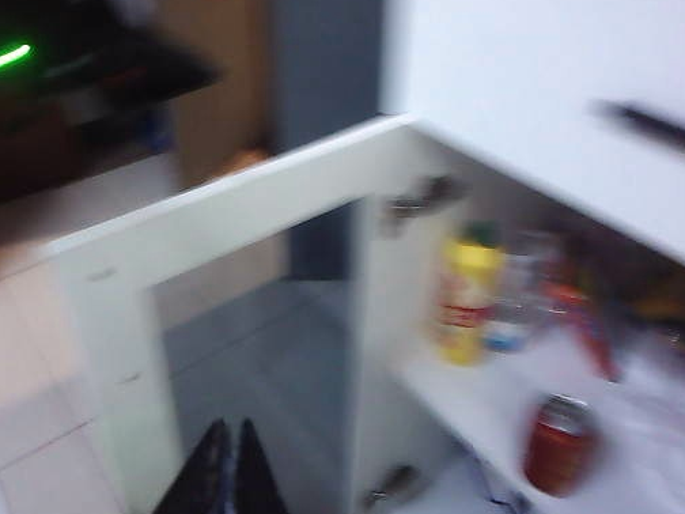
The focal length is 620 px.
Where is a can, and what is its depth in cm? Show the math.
Position in the image: (557, 442)
Edges: (529, 434), (592, 459)
Apparent size = sqrt((592 - 529)^2 + (459 - 434)^2) = 68 px
True size ≈ 7.2 cm
Depth = focal length * true size / apparent size = 620 * 7.2 / 68 = 65.6 cm
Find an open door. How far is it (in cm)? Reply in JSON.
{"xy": [222, 216], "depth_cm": 55.1}
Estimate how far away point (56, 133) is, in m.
2.080
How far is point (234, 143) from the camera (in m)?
2.226
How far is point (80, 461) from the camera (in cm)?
130.5
